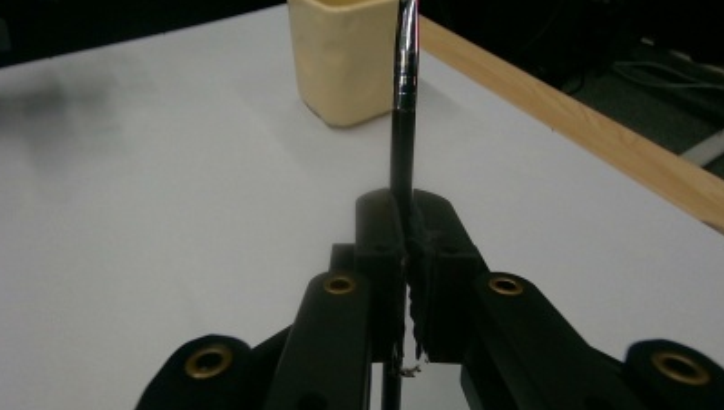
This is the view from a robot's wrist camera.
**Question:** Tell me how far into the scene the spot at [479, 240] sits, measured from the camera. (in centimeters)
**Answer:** 28 centimeters

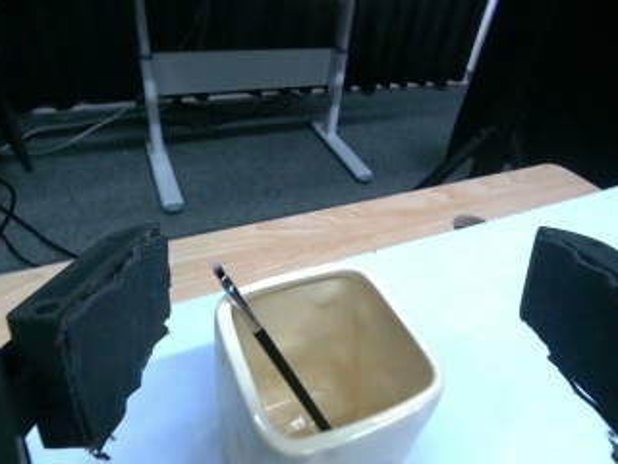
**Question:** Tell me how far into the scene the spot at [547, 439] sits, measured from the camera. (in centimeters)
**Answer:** 27 centimeters

